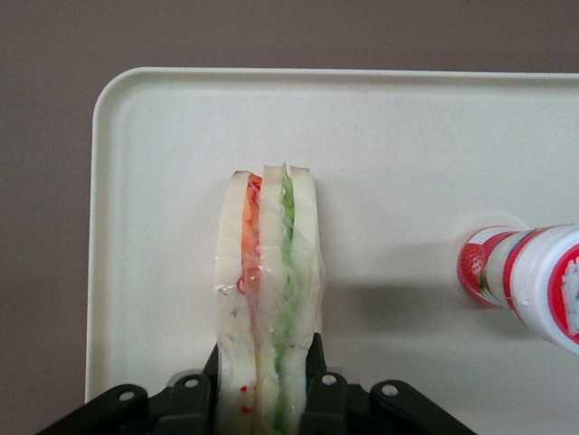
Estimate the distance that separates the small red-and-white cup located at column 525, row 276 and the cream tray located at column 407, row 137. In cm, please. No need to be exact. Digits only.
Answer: 11
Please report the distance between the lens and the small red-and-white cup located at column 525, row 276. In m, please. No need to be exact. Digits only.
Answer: 0.15
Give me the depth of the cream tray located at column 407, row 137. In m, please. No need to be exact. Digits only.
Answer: 0.22
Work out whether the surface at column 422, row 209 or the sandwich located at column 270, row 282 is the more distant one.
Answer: surface at column 422, row 209
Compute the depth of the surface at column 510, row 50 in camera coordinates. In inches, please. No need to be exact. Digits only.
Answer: 9
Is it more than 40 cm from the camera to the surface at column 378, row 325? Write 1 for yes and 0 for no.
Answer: 0
